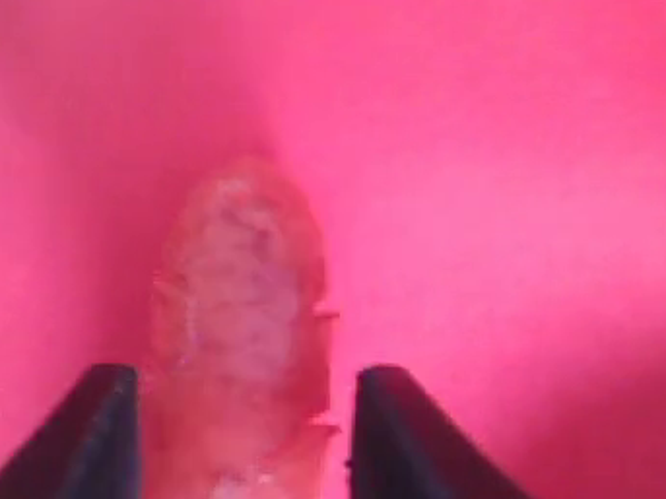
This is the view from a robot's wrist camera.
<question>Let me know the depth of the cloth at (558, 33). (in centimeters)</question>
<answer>15.2 centimeters.</answer>
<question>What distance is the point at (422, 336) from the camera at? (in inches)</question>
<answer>5.9 inches.</answer>
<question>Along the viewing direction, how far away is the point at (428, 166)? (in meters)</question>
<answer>0.152 meters.</answer>
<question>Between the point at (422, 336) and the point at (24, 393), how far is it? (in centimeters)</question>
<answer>6.5 centimeters.</answer>
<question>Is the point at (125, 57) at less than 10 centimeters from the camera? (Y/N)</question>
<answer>N.</answer>
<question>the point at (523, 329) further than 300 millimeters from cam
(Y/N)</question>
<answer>N.</answer>
